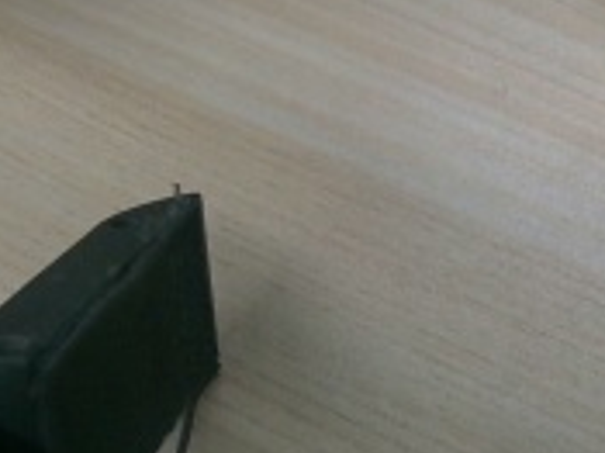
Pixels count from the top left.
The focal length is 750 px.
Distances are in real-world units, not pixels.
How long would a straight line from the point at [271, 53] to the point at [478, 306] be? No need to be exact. 2 inches.
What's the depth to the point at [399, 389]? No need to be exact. 4 inches.
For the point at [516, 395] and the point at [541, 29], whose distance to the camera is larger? The point at [541, 29].
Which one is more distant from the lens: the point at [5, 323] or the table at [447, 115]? The table at [447, 115].
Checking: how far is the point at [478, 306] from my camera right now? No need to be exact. 4 inches.
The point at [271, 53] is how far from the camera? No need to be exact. 5 inches.
